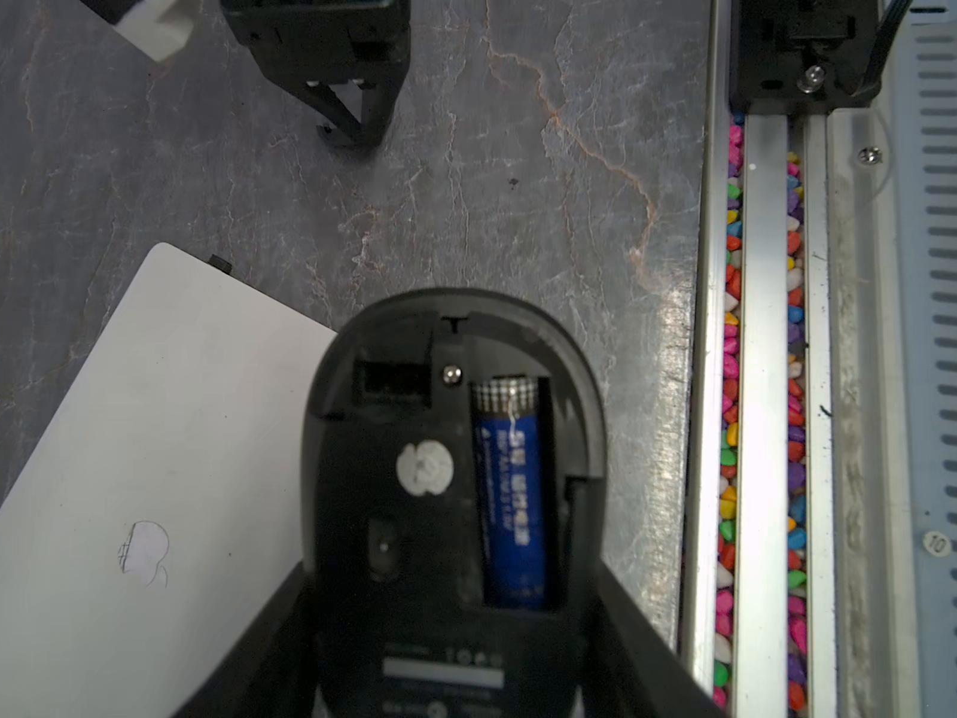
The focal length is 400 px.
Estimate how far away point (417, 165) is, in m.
0.264
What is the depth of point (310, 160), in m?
0.280
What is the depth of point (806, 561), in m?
0.186
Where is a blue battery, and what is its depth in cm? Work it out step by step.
Position in the image: (506, 437)
Opposite edges: (503, 378), (516, 607)
Apparent size = sqrt((516 - 503)**2 + (607 - 378)**2) = 229 px
Physical size ~ 3.7 cm
Depth = focal length * physical size / apparent size = 400 * 3.7 / 229 = 6.5 cm
